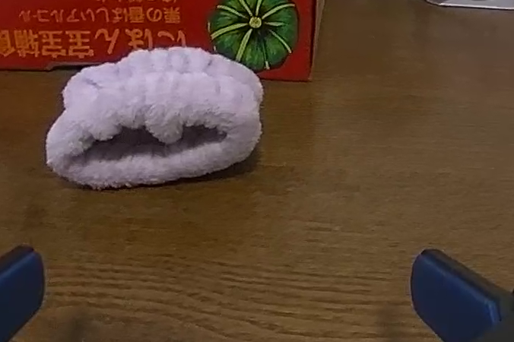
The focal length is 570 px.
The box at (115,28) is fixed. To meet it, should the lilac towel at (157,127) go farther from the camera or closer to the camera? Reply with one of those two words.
Farther
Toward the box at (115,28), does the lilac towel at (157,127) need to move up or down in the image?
Up
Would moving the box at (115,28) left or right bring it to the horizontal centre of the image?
Right
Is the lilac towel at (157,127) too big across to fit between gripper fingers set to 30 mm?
Yes
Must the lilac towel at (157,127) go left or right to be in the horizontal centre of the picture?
Right
